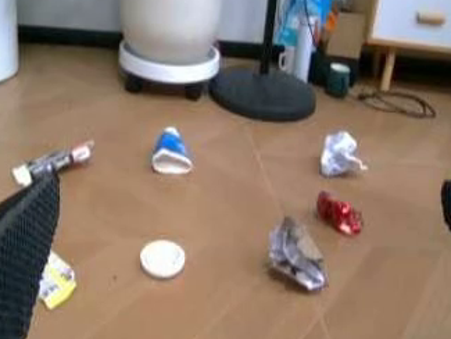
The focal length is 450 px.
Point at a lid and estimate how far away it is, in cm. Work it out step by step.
Position in the image: (163, 256)
Edge pixels: (139, 259), (185, 259)
Apparent size = 185 - 139 = 46 px
True size ≈ 9.7 cm
Depth = focal length × true size / apparent size = 450 × 9.7 / 46 = 94.9 cm
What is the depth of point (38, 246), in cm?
10.5
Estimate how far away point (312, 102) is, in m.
1.686
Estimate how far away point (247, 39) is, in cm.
214.9
